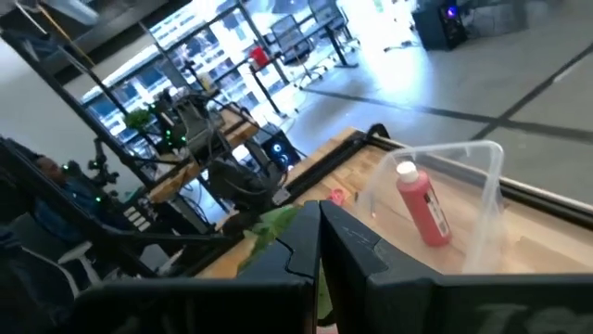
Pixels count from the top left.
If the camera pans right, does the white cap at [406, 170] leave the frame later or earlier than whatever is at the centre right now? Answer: later
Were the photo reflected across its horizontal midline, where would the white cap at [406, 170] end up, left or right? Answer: right
